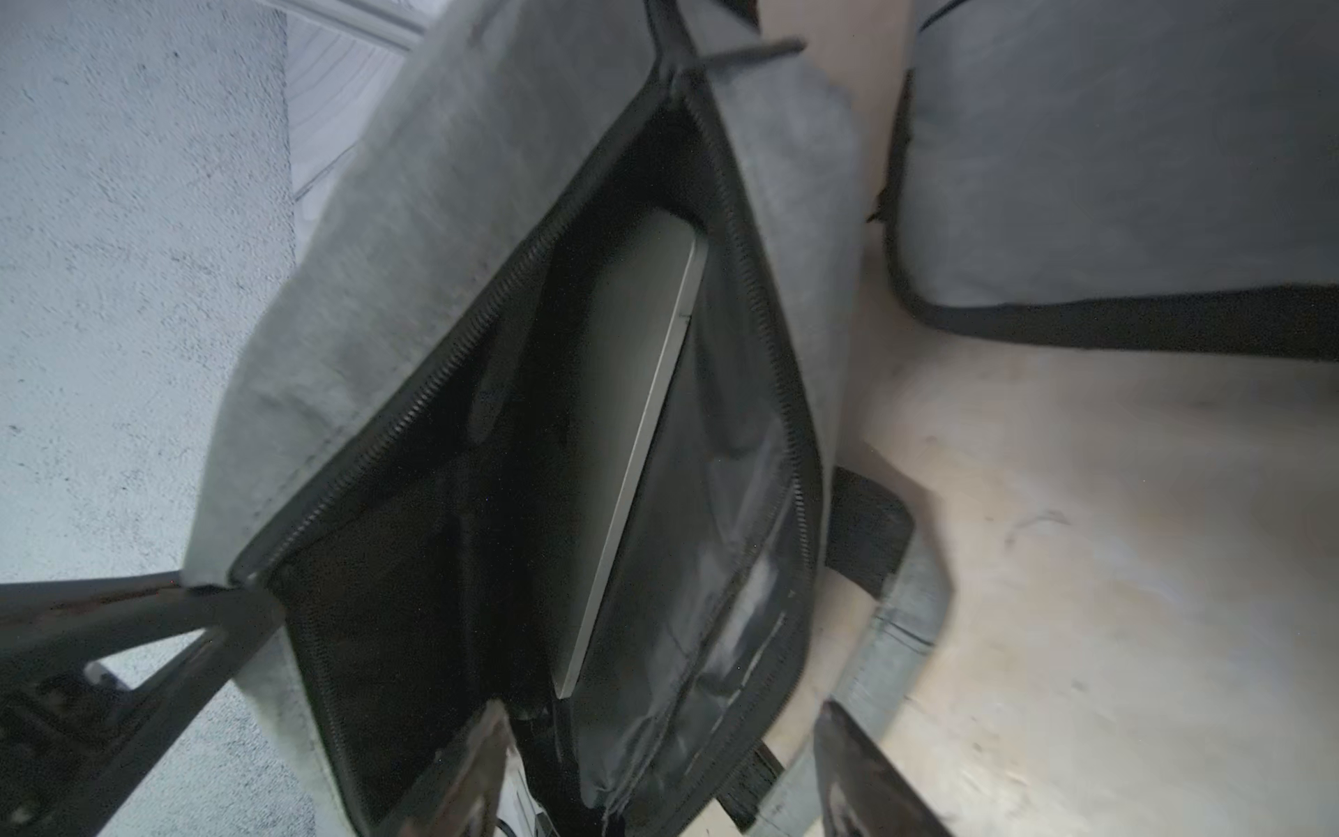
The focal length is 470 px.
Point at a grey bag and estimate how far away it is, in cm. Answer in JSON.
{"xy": [560, 111], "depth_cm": 9.6}
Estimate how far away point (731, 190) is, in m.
0.099
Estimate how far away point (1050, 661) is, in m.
0.127
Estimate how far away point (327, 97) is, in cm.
48.9
